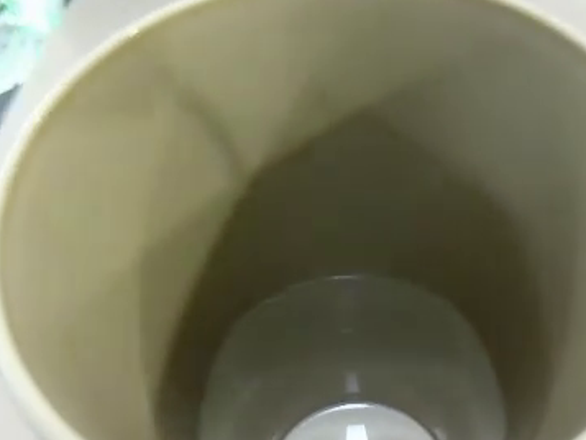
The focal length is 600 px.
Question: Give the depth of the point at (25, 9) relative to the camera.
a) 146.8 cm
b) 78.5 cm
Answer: b) 78.5 cm

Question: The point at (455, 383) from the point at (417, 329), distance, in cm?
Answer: 1.9 cm

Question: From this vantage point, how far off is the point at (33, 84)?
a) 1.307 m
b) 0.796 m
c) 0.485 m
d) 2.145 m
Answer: c) 0.485 m

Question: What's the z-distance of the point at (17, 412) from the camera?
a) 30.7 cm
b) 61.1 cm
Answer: a) 30.7 cm

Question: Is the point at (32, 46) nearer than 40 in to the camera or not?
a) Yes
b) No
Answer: a) Yes

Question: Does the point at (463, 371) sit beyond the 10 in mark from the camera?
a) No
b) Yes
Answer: a) No

